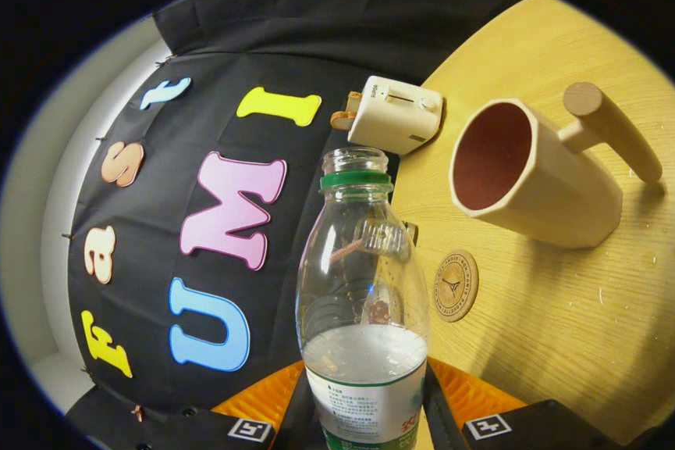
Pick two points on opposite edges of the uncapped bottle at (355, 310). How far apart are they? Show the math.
Physical size ≈ 5.5 cm
Opposite edges: (296, 313), (427, 307)
Size in pixels = sqrt((427 - 296)^2 + (313 - 307)^2) = 131 px
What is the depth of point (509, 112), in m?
0.112
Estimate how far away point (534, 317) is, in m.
0.186
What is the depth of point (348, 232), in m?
0.096
